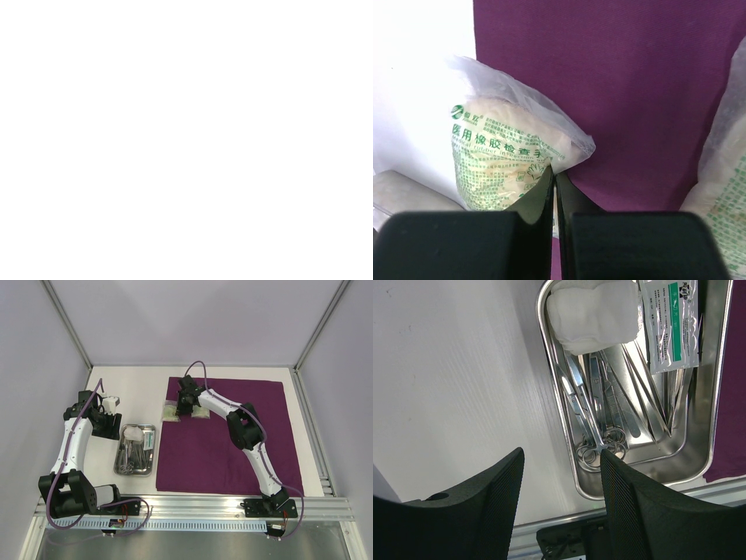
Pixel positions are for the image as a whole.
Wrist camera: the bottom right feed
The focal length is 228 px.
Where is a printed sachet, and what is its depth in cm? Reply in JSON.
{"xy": [670, 327], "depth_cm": 22.2}
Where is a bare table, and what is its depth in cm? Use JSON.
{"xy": [443, 367], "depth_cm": 23.4}
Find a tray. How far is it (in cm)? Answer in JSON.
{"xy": [657, 469], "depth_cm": 29.4}
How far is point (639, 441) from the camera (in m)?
0.29
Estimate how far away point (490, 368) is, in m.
0.24
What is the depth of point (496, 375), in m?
0.24
